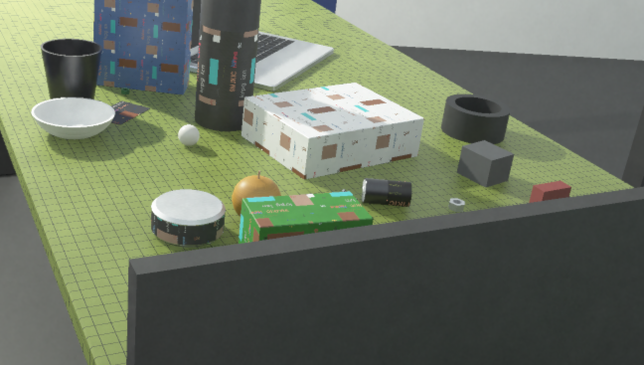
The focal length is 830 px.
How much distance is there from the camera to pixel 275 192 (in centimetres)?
99.3

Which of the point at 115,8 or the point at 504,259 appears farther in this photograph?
the point at 115,8

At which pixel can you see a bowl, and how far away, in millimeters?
(73, 116), 1221 millimeters

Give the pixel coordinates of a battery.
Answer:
(387, 192)

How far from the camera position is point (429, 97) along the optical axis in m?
1.517

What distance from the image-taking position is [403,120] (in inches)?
47.75

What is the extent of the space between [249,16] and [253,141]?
182 millimetres

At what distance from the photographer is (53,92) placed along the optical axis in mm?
1248

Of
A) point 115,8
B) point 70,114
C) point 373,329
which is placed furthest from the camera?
point 115,8

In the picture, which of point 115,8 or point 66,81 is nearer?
point 66,81

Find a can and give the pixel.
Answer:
(188, 218)

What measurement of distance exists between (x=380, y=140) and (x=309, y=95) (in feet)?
0.464

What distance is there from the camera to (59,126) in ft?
3.698

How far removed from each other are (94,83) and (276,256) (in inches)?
30.66

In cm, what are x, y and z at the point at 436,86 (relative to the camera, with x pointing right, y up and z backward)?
(21.8, 18.3, -158.5)

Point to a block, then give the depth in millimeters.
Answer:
[550,191], 1131 millimeters

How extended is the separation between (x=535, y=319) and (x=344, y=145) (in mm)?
472

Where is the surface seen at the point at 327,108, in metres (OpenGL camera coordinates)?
(0.008, 0.108, -1.221)

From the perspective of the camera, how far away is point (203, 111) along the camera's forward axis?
1.257 meters

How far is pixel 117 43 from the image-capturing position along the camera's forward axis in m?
1.345

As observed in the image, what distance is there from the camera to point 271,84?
1.448m
